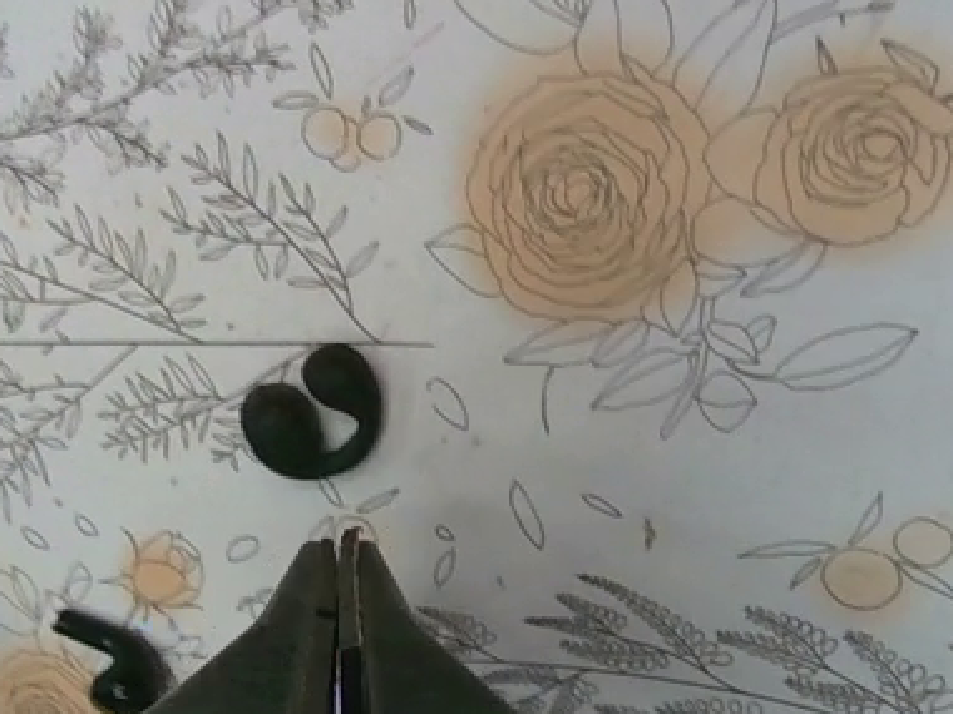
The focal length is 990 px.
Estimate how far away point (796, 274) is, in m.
0.154
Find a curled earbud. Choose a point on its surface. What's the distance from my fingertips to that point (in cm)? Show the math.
Where the fingertips would meet: at (340, 563), depth: about 14.9 cm
Curled earbud: at (312, 419), depth: about 18.6 cm
Forward = object depth - fingertip depth = 18.6 - 14.9 = 3.7 cm
Right of the fingertips: about -0.6 cm
Down from the fingertips: about -2.2 cm
Straight-line distance = sqrt(forward^2 + right^2 + down^2) = sqrt(3.7^2 + (-0.6)^2 + (-2.2)^2) = 4.3 cm
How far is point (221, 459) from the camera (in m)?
0.202
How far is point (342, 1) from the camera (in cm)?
17.4
